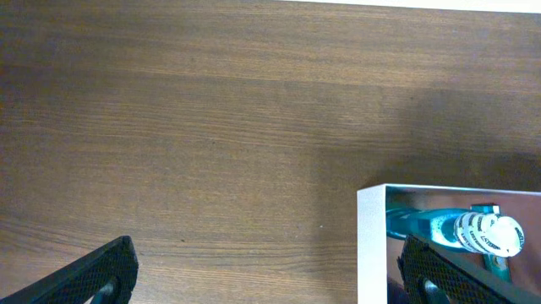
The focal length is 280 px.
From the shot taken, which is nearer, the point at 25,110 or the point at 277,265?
the point at 277,265

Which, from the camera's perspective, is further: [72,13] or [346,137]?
[72,13]

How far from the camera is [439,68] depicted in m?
0.434

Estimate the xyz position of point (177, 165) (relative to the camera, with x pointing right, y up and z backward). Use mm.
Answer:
(-135, -19, -397)

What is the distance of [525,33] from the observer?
0.449m

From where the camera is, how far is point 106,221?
37.8 cm

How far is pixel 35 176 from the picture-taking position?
39.4 cm

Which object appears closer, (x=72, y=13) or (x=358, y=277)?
(x=358, y=277)

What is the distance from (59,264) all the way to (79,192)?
0.097 m

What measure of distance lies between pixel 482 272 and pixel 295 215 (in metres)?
0.319

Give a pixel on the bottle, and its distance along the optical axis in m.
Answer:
(461, 230), 0.232 m

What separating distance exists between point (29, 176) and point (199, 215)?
0.257 meters

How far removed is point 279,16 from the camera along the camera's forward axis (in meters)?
0.457

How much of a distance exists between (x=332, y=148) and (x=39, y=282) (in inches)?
14.57

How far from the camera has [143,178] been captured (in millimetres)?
392

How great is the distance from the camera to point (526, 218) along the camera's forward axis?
328 mm

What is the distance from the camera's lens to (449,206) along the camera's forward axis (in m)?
0.381

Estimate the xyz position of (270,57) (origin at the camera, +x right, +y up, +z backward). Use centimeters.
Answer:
(-0.2, 15.2, -43.8)

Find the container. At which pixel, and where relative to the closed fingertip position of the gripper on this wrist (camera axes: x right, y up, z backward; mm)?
[371,246], offset (117, -75, -223)
